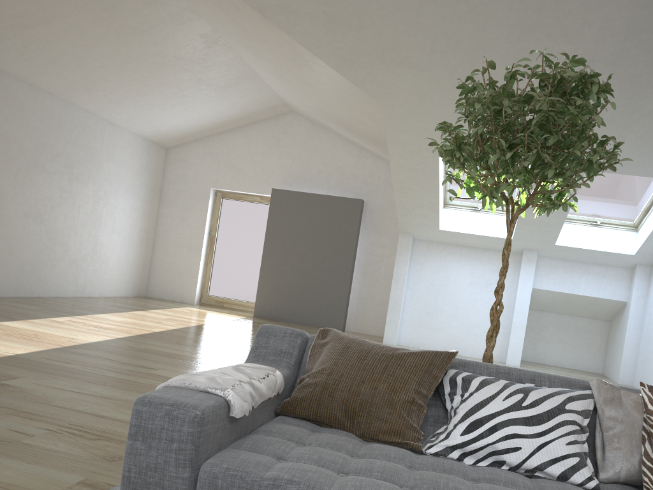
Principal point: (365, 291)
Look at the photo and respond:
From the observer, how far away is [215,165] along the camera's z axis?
1030 centimetres

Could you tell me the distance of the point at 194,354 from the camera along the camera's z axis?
528cm

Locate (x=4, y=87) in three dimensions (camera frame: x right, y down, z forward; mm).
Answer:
(-4401, -2489, 6901)

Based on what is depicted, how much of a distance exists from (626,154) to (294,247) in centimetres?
551

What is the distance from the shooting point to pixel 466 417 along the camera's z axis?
1.83m

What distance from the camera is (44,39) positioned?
21.0 feet

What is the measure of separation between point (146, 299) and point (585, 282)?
7.28m

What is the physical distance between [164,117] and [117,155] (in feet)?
3.24

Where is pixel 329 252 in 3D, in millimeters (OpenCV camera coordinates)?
(-613, -659, 9560)

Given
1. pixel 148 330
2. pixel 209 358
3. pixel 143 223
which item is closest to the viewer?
pixel 209 358

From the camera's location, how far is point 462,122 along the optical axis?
19.5ft

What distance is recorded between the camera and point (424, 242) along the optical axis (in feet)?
28.6

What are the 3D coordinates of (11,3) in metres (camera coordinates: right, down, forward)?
(-3.57, -2.91, 5.71)

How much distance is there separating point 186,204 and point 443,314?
5.19m

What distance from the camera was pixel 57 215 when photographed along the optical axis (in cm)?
806

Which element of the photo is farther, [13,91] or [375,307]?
[375,307]

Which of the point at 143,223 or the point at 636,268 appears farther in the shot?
the point at 143,223

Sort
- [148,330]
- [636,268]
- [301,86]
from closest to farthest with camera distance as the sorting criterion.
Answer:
[148,330]
[301,86]
[636,268]

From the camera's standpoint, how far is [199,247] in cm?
1035

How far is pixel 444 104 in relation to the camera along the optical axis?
5.77m

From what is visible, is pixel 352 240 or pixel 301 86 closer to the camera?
pixel 301 86

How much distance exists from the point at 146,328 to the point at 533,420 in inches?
220

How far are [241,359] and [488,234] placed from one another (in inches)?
170
